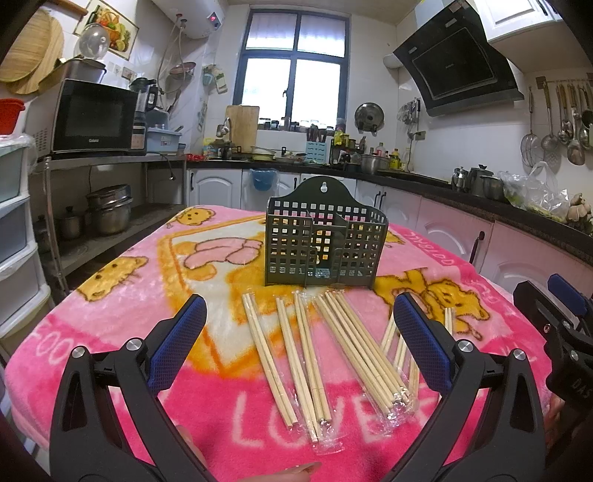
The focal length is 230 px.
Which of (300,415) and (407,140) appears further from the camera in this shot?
(407,140)

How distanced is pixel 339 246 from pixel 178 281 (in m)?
0.248

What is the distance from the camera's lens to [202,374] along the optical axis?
0.166 meters

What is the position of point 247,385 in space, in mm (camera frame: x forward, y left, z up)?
(164, 42, -129)

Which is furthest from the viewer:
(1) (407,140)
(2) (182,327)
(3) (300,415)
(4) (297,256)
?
(1) (407,140)

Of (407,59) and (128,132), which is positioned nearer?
(128,132)

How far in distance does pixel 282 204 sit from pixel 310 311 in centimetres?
17.9

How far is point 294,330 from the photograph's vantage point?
0.244 m

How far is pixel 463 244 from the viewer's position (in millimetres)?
562

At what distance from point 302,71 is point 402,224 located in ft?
6.365

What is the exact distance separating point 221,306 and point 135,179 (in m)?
1.608

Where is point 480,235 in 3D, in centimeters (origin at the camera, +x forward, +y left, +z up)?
(48.1, -50.8, 0.1)

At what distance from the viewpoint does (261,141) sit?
1.996 metres

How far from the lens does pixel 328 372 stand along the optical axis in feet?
0.609

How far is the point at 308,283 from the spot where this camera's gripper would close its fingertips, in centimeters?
21.5

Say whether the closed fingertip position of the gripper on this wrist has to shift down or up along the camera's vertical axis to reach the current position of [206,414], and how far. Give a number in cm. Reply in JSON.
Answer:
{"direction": "down", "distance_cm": 10.3}

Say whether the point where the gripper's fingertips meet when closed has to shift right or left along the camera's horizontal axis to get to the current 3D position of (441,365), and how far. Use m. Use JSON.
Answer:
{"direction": "right", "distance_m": 0.051}

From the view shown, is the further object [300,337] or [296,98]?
[296,98]

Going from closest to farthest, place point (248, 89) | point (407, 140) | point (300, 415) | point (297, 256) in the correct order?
point (300, 415)
point (297, 256)
point (407, 140)
point (248, 89)

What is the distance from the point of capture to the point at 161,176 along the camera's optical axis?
1.470 meters

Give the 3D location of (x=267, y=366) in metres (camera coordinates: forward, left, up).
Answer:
(0.186, 0.027, -0.121)

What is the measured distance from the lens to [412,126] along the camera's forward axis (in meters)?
1.692

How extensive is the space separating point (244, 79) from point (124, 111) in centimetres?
169.8

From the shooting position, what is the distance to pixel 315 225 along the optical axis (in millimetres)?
312

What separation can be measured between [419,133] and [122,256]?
208.3 cm

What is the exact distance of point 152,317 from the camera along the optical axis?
22.3 centimetres

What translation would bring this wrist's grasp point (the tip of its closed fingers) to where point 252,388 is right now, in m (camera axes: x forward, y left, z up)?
(0.031, 0.037, -0.095)
